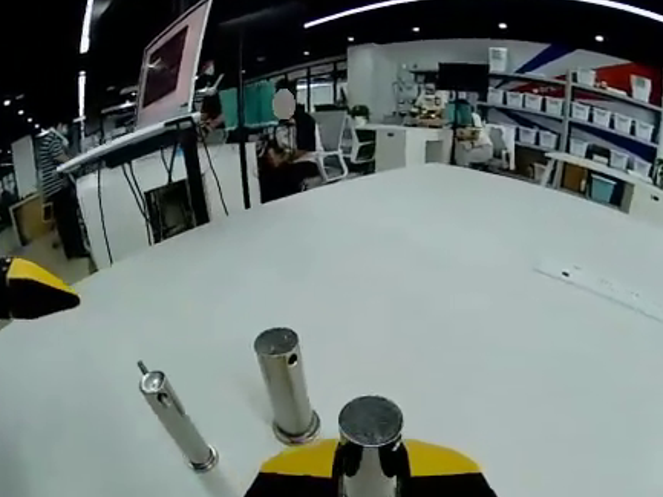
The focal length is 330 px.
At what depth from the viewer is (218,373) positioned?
198 mm

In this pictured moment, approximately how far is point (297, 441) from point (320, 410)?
2.5cm

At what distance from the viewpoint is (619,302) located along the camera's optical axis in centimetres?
24.5

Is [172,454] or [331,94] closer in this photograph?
[172,454]

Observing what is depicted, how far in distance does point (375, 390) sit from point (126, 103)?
5.712m

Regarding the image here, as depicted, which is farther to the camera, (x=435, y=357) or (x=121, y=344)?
(x=121, y=344)

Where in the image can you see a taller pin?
[288, 381]

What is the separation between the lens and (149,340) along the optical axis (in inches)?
9.14

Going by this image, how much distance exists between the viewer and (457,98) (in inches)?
132.53

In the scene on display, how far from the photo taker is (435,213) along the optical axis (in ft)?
1.616

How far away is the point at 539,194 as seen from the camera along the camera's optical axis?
0.661 metres

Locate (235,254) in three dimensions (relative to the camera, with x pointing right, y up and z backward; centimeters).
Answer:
(-11.5, -0.5, -37.7)

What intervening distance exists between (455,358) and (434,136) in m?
3.769

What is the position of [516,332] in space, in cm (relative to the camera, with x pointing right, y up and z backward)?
(14.5, -6.2, -21.9)

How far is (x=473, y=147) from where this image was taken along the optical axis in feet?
11.748

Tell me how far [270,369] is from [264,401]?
2.46 inches

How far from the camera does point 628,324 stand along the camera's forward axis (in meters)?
0.209

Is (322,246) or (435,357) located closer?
(435,357)
